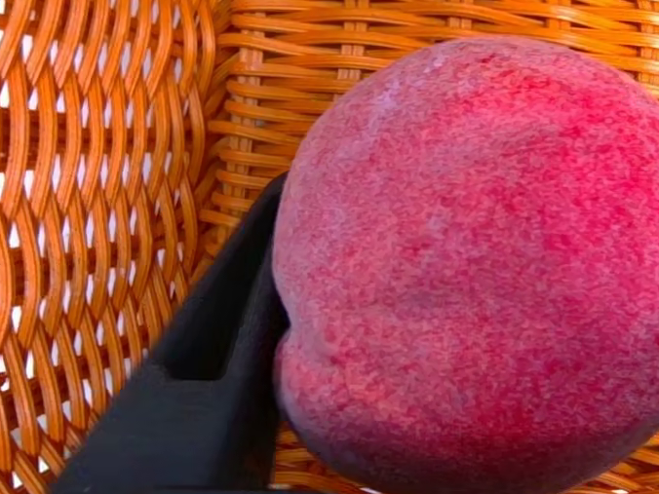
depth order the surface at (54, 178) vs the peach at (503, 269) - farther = the surface at (54, 178)
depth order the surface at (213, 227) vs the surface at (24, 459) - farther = the surface at (213, 227)
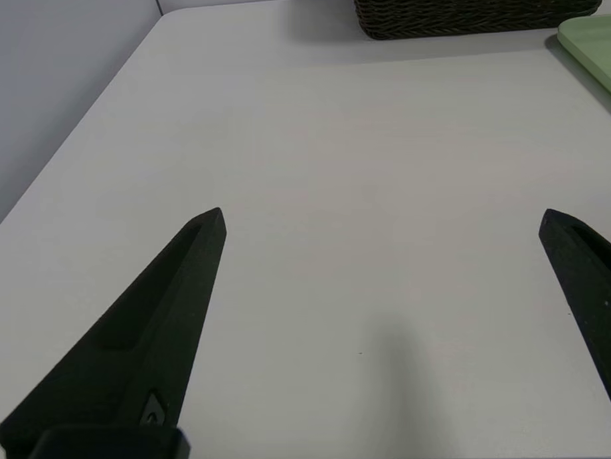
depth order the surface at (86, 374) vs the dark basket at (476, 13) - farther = the dark basket at (476, 13)
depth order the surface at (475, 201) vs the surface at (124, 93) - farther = the surface at (124, 93)
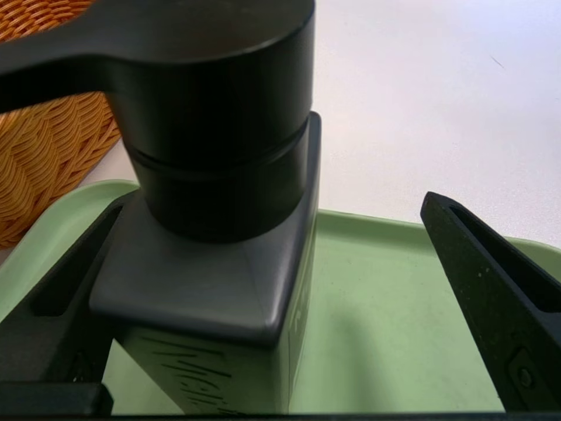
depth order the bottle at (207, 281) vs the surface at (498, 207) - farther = the surface at (498, 207)
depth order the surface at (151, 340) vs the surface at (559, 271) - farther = the surface at (559, 271)
